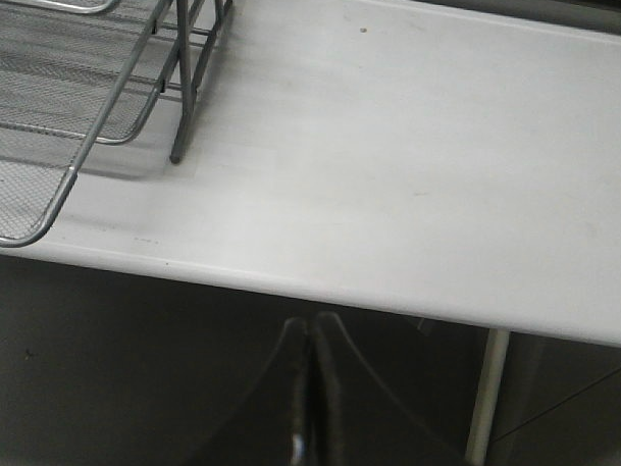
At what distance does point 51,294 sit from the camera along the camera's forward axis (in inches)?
46.34

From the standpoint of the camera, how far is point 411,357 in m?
1.091

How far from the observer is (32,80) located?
517mm

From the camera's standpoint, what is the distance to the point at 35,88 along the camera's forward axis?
0.512 m

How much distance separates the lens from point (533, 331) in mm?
445

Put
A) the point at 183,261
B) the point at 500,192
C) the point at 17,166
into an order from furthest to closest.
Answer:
the point at 500,192, the point at 17,166, the point at 183,261

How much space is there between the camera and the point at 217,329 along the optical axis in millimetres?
1177

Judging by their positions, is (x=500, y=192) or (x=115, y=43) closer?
(x=500, y=192)

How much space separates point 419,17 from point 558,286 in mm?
411

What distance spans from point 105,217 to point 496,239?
0.361 meters

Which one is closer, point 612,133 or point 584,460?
point 612,133

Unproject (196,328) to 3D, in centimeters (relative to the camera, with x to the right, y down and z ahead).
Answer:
(-26.5, 22.2, 117.3)

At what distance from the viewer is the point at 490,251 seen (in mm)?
475

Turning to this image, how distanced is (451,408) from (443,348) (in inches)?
4.80

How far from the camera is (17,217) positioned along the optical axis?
433mm

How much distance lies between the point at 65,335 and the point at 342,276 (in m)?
0.919

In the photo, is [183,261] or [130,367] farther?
[130,367]

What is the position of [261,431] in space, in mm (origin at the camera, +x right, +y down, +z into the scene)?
(-7, 27, 71)

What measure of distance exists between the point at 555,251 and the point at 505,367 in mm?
505

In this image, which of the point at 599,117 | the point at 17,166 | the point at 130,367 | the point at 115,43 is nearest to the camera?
the point at 17,166

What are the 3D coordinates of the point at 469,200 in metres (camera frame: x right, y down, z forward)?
(0.160, -0.033, 0.508)

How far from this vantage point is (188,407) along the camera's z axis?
1.077 meters

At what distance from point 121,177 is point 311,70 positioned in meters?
0.258
